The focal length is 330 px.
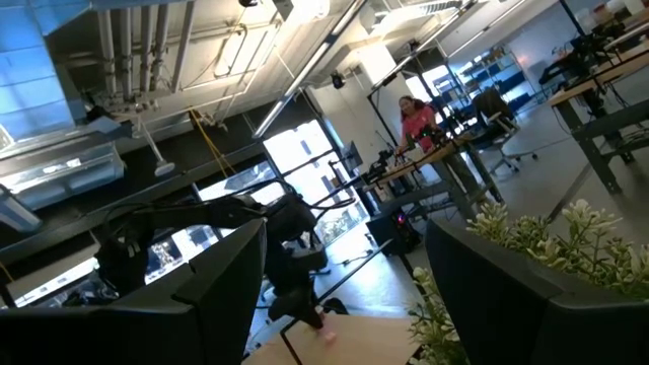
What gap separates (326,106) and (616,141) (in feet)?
10.357

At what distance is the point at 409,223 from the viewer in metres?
3.514

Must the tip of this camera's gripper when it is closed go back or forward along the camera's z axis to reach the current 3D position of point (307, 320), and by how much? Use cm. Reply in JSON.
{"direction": "forward", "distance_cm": 50.2}

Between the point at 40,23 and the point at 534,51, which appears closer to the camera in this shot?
the point at 40,23

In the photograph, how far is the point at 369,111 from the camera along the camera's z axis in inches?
182.93

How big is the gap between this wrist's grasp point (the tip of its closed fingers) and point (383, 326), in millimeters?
624

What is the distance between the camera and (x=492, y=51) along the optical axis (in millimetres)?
4353

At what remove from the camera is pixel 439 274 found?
9.7cm

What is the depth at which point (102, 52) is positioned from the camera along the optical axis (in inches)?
91.65

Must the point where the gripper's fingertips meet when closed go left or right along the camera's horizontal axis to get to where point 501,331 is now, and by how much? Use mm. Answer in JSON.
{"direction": "right", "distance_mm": 27}

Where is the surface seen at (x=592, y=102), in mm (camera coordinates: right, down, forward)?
(1984, -586, 2403)

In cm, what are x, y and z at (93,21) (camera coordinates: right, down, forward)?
(-145.7, -102.0, 207.1)

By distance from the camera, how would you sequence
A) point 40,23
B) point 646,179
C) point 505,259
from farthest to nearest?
point 646,179 → point 40,23 → point 505,259

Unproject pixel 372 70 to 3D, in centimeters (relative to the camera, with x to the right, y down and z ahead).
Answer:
(68.5, -155.9, 458.6)

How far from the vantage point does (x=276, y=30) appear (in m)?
3.167

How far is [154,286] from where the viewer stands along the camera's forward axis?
65 millimetres

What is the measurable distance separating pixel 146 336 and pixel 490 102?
3.949 m

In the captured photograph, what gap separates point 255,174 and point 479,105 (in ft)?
9.058

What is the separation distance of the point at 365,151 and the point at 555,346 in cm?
454.3

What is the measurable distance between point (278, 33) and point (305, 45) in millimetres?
499

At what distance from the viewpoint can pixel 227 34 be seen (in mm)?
2928

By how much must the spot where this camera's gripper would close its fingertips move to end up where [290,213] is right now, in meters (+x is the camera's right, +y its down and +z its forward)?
(-0.067, 0.035, 0.462)

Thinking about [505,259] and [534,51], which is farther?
[534,51]

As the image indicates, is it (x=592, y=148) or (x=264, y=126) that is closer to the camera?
(x=592, y=148)

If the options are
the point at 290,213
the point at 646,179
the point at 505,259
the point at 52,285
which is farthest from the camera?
the point at 52,285

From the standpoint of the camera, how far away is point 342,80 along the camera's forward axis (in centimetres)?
454.9

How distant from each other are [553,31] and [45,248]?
6.148 meters
